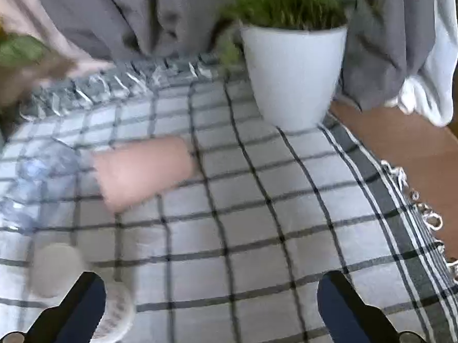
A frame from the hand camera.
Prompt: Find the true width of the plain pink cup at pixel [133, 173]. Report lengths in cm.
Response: Approximately 6.4 cm

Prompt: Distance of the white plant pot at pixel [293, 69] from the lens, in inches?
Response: Approximately 14.2 in

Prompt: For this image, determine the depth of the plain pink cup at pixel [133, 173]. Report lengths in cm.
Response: Approximately 34.4 cm

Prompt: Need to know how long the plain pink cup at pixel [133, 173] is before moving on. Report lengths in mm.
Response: Approximately 111 mm

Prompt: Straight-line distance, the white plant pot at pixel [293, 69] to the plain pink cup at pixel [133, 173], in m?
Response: Approximately 0.229 m

